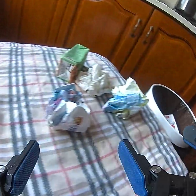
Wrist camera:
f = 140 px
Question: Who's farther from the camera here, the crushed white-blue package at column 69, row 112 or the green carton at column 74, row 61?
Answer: The green carton.

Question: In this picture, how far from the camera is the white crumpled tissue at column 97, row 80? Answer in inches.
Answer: 9.5 in.

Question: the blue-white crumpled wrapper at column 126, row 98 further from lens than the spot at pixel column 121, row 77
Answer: No.

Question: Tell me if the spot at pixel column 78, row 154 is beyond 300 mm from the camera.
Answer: No.

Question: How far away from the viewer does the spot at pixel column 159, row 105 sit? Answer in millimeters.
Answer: 427 mm.

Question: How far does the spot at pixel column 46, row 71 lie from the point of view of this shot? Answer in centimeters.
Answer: 25.8 cm.

